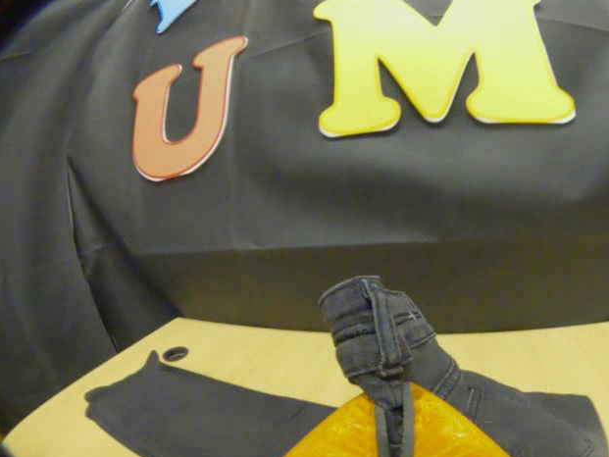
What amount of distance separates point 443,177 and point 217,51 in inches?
20.78

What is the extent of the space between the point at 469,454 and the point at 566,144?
1.523ft

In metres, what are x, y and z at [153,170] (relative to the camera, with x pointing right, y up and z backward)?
(-0.320, 0.139, -0.593)

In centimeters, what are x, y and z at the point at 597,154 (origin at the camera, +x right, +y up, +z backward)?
(40.8, 14.3, -29.8)

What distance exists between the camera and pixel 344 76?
436mm

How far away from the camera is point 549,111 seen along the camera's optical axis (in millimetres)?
322

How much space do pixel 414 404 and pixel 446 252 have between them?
0.37 metres

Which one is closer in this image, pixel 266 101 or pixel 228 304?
pixel 266 101

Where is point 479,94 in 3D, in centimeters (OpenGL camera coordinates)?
(23.0, 22.7, -36.3)

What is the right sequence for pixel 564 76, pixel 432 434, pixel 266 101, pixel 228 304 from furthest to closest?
pixel 228 304 > pixel 266 101 > pixel 564 76 > pixel 432 434

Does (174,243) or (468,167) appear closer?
(468,167)

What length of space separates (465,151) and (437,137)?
0.04 meters

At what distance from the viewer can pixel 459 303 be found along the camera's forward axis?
45.1cm

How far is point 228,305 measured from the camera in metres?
0.63

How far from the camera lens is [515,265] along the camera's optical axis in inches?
15.57

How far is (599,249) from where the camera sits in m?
0.33

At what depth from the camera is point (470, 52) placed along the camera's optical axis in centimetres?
35.8

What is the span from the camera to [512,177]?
1.185ft

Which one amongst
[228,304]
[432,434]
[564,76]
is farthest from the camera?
[228,304]

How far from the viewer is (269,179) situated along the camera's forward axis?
1.649 feet

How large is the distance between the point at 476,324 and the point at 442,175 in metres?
0.30

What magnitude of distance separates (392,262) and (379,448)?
0.41m

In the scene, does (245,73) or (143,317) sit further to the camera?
(143,317)
